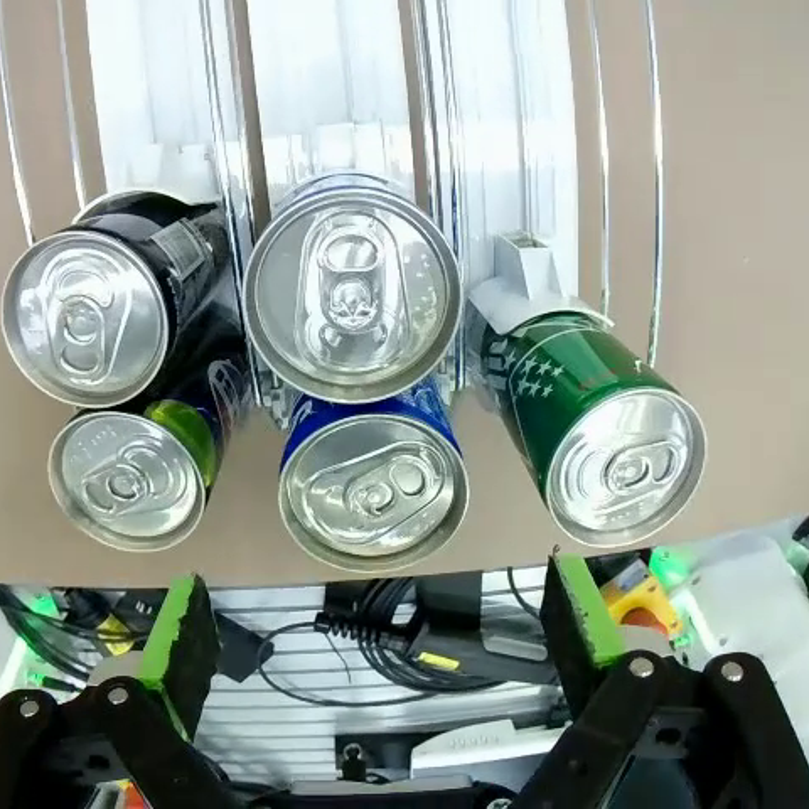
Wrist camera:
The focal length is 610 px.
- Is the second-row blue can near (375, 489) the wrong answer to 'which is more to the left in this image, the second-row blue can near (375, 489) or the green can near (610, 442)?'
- no
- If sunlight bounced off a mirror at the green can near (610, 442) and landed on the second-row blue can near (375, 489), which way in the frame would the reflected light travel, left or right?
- left
